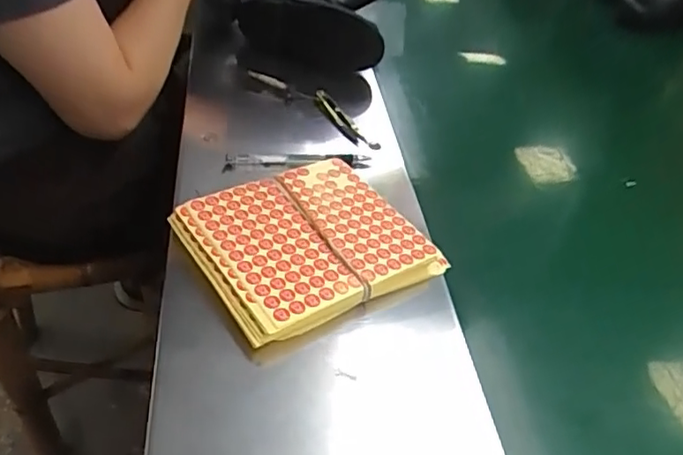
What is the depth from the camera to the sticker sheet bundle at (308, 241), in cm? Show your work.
Opposite edges: (169, 218), (448, 266)
Real size across the view ≈ 24.9 cm
Apparent size = √((448 - 169)² + (266 - 218)²) = 283 px
Focal length ≈ 610 px
Distance from the camera = focal length · real size / apparent size = 610 · 24.9 / 283 = 53.7 cm
